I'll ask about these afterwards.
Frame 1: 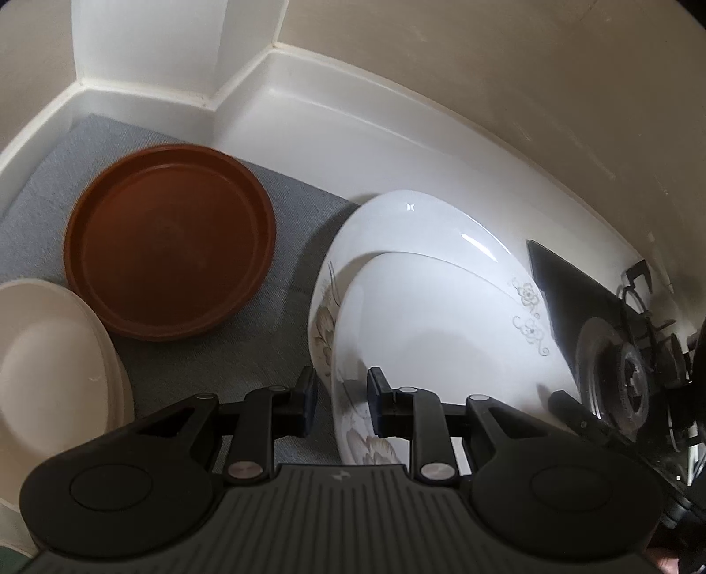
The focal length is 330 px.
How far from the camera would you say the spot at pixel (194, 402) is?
Approximately 88 millimetres.
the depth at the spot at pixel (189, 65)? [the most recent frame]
Approximately 158 millimetres.
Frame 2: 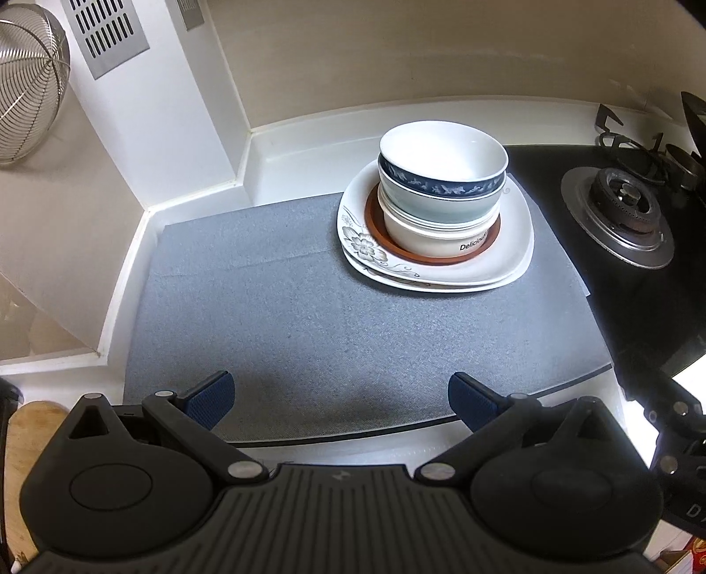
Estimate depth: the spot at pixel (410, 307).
Approximately 301 millimetres.
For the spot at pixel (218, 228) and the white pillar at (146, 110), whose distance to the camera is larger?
The spot at pixel (218, 228).
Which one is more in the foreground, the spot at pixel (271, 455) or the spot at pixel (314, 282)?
The spot at pixel (271, 455).
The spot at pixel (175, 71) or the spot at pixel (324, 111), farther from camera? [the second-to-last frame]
The spot at pixel (324, 111).
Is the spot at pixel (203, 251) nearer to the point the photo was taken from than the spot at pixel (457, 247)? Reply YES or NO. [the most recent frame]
NO.
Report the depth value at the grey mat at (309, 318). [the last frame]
Approximately 310 millimetres.
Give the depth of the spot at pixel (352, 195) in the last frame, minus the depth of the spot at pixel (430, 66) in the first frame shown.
94 millimetres.
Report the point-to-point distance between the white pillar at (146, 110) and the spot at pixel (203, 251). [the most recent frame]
Approximately 189 millimetres.
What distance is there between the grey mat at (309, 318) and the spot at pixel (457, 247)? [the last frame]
Approximately 154 millimetres.
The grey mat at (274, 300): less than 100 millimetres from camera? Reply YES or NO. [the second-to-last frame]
NO.
